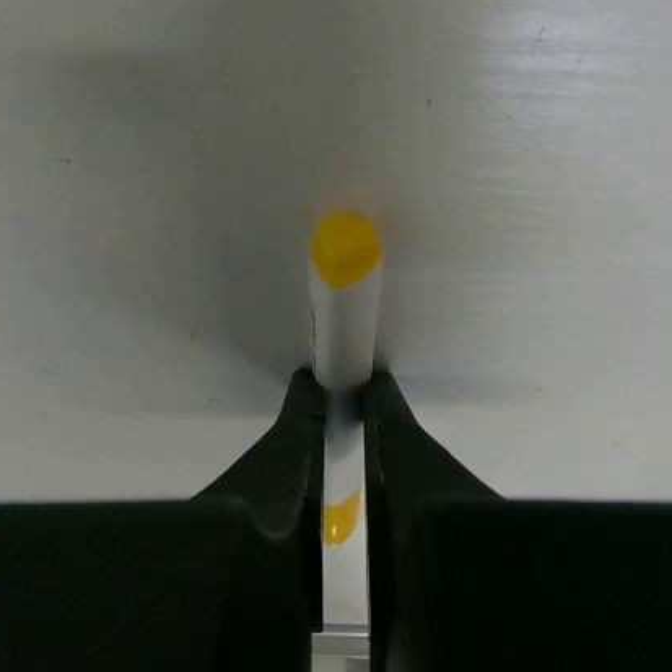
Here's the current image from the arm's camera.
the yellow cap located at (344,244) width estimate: 1.2 cm.
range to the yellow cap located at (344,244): 10.9 cm.
